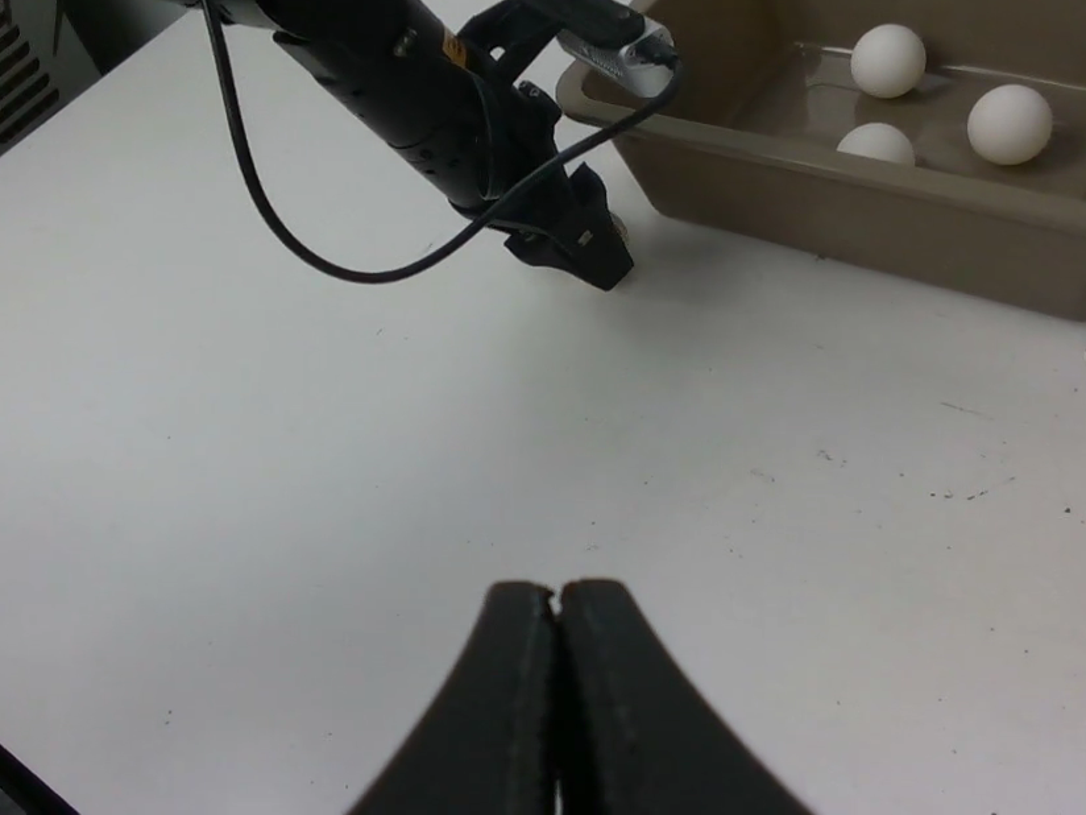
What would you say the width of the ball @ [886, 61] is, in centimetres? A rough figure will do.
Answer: Approx. 4 cm.
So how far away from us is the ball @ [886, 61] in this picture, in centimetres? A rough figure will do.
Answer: Approx. 66 cm.
